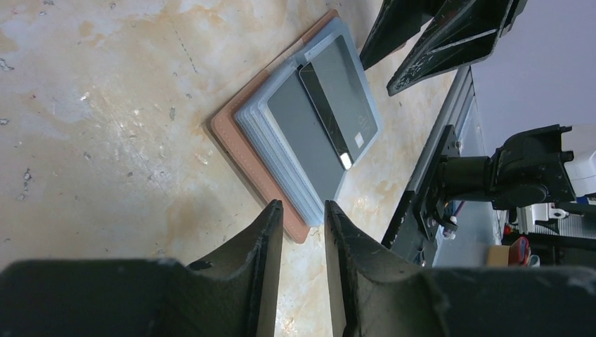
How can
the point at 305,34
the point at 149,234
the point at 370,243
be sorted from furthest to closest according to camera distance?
the point at 305,34 → the point at 149,234 → the point at 370,243

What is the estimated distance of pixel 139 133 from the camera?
0.439ft

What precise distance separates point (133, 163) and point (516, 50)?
2.227 ft

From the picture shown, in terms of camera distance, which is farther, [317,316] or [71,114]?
[317,316]

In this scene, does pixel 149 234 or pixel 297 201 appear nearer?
pixel 149 234

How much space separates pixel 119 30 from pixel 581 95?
0.735 metres

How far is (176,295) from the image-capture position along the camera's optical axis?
0.037 meters

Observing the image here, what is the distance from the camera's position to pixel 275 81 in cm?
17.8

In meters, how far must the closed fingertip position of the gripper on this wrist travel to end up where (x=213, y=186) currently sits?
0.051

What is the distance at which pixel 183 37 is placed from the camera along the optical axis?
0.150m

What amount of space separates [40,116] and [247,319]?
4.20 inches

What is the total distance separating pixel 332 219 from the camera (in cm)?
11.6

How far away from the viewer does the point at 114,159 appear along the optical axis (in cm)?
12.6

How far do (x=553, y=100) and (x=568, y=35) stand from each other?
0.124m

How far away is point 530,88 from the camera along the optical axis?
59.1 cm

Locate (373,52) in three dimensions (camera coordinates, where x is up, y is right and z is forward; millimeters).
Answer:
(90, 55, 235)

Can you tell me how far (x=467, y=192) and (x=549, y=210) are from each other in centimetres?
111.1

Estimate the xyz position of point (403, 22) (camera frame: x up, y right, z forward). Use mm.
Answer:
(111, 76, 229)

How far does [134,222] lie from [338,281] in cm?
9.4

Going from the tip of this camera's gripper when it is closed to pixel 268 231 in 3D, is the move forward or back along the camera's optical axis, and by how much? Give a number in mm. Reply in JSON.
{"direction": "back", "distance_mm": 47}

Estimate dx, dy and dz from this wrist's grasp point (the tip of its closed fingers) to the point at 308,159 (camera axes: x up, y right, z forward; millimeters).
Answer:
(25, 3, 43)

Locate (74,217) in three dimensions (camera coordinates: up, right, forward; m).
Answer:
(-0.019, -0.088, 0.116)

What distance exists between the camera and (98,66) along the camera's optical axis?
0.122 meters

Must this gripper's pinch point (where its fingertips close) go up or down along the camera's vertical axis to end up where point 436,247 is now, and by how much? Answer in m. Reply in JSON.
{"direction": "down", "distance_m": 0.093}

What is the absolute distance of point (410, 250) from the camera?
36.8cm

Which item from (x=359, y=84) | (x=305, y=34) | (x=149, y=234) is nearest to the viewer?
(x=149, y=234)

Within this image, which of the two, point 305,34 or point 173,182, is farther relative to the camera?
point 305,34
